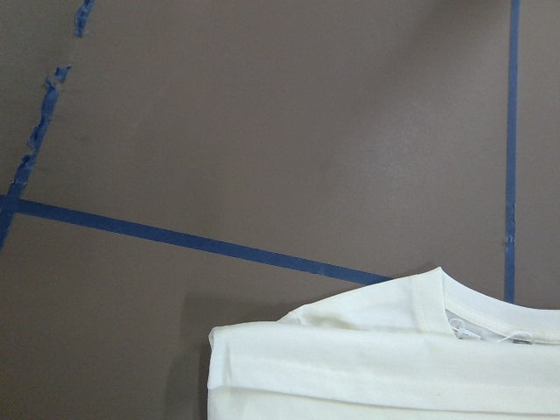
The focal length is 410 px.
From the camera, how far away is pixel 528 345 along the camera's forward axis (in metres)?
0.332

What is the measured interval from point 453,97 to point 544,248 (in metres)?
0.159

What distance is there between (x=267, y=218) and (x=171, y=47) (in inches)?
6.48

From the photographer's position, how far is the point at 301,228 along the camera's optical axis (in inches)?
12.75

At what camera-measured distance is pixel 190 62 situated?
34.0 cm

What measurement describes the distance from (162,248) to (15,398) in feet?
0.434

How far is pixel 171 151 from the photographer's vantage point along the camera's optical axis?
31.9 cm

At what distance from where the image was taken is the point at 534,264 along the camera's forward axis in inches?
14.06

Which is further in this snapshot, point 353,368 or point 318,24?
point 318,24

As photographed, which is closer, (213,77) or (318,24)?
(213,77)

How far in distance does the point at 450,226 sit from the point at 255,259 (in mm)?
172

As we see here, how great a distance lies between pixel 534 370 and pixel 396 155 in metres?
0.209

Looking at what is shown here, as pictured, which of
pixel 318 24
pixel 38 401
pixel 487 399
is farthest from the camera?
pixel 318 24

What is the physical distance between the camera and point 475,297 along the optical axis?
0.336 m

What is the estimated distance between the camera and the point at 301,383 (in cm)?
28.9

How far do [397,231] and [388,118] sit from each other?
103 mm

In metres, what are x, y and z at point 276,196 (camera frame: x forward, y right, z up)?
(0.326, -0.004, 0.013)

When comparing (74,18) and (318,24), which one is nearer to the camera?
(74,18)

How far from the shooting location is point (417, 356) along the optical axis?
0.315 m

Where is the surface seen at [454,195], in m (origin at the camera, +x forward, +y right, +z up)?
(0.358, 0.153, 0.015)

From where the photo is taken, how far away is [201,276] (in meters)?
0.301

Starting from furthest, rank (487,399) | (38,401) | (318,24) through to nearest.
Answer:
(318,24)
(487,399)
(38,401)

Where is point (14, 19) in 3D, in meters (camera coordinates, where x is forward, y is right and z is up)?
(0.320, -0.211, 0.153)
